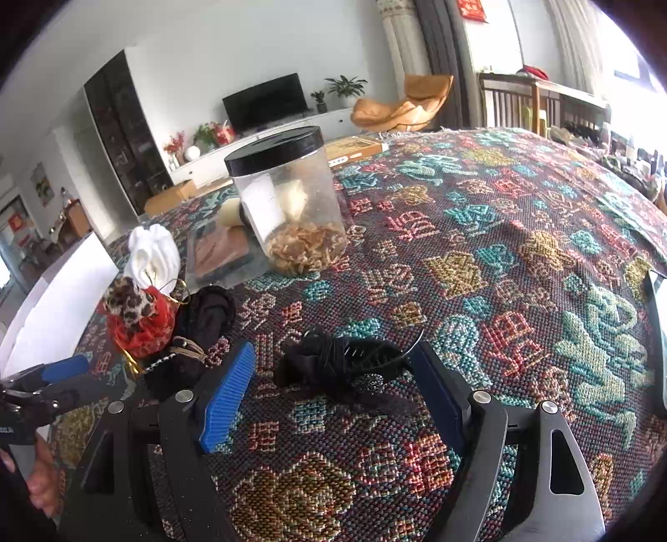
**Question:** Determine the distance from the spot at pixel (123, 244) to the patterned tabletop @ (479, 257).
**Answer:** The distance is about 74.4 centimetres.

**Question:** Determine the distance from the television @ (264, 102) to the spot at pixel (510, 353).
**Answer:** The distance is about 300.8 centimetres.

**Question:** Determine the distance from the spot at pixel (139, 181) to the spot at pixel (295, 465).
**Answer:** The distance is about 366.3 centimetres.

